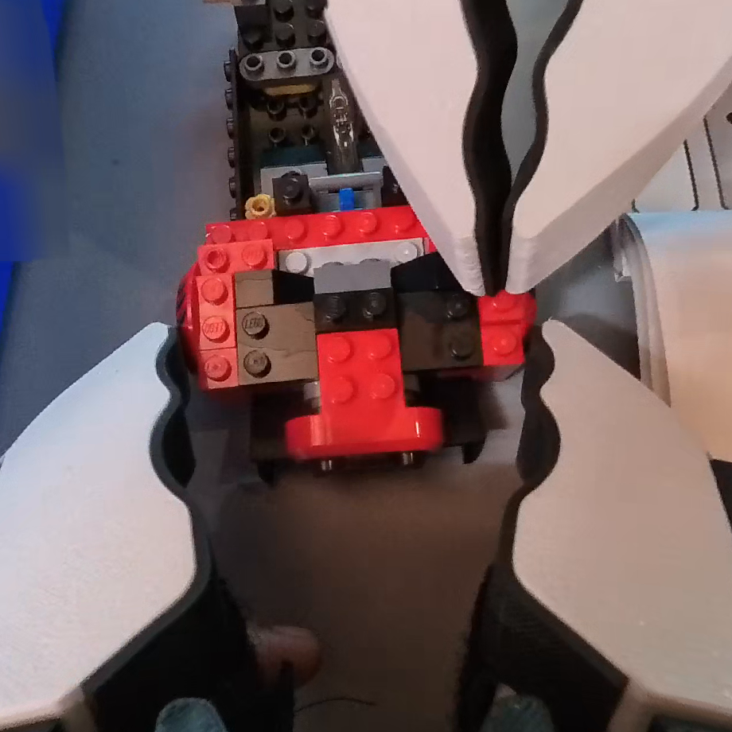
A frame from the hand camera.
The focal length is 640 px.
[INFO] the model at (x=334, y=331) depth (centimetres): 12.6
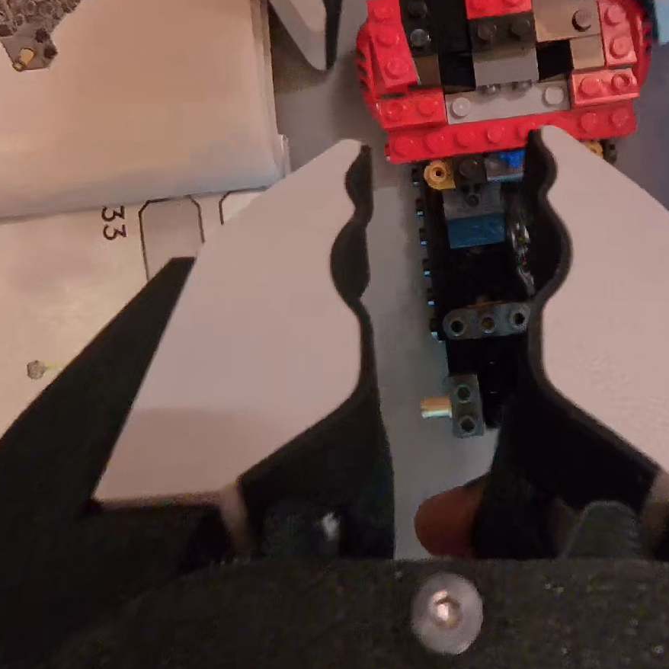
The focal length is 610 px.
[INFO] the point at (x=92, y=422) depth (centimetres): 8.0
